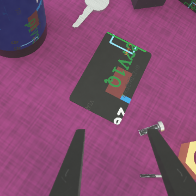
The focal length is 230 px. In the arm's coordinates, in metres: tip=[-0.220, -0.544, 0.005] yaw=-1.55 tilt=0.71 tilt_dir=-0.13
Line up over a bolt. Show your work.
Bolt: at (150, 176)
Where the gripper would land, going straight down: (99, 143)
Gap right in the image ≈ 0.045 m
Gap up in the image ≈ -0.028 m
Image right, in the arm's axes = (cos(yaw), sin(yaw)) = (cos(-1.55), sin(-1.55)) = (0.021, -1.000)
Image up, in the arm's axes = (-sin(yaw), cos(yaw)) = (1.000, 0.021)
Move = gap right · image right + gap up · image up = 0.045 · (0.021, -1.000) + (-0.028) · (1.000, 0.021) = (-0.027, -0.046) m
Target = tip + move = (-0.220, -0.544) + (-0.027, -0.046) = (-0.247, -0.590) m
Distance to move = √((-0.027)² + (-0.046)²) = 0.053 m
Lined up before the move (within 0.02 m)? 0.053 ≥ 0.02, so no
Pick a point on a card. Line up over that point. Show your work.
Card: at (111, 78)
Where the gripper would land, going straight down: (99, 143)
Gap right in the image ≈ 0.013 m
Gap up in the image ≈ 0.065 m
Image right, in the arm's axes = (cos(yaw), sin(yaw)) = (cos(-1.55), sin(-1.55)) = (0.021, -1.000)
Image up, in the arm's axes = (-sin(yaw), cos(yaw)) = (1.000, 0.021)
Move = gap right · image right + gap up · image up = 0.013 · (0.021, -1.000) + 0.065 · (1.000, 0.021) = (0.065, -0.012) m
Target = tip + move = (-0.220, -0.544) + (0.065, -0.012) = (-0.155, -0.556) m
Distance to move = √(0.065² + (-0.012)²) = 0.066 m
Lined up before the move (within 0.02 m)? 0.066 ≥ 0.02, so no
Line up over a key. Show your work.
Key: at (91, 8)
Where the gripper would land, going straight down: (99, 143)
Gap right in the image ≈ -0.008 m
Gap up in the image ≈ 0.143 m
Image right, in the arm's axes = (cos(yaw), sin(yaw)) = (cos(-1.55), sin(-1.55)) = (0.021, -1.000)
Image up, in the arm's axes = (-sin(yaw), cos(yaw)) = (1.000, 0.021)
Move = gap right · image right + gap up · image up = -0.008 · (0.021, -1.000) + 0.143 · (1.000, 0.021) = (0.143, 0.011) m
Target = tip + move = (-0.220, -0.544) + (0.143, 0.011) = (-0.077, -0.533) m
Distance to move = √(0.143² + 0.011²) = 0.143 m
Lined up before the move (within 0.02 m)? 0.143 ≥ 0.02, so no
